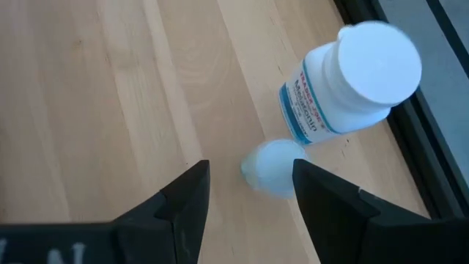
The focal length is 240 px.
Compared with the jaws, the white bottle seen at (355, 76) is further to the right in the image.
Looking at the gripper, you'd find the white cap seen at (377, 63) off to the right in this shot.
The vertical direction in the image that takes the gripper away from the white cap seen at (377, 63) is down.
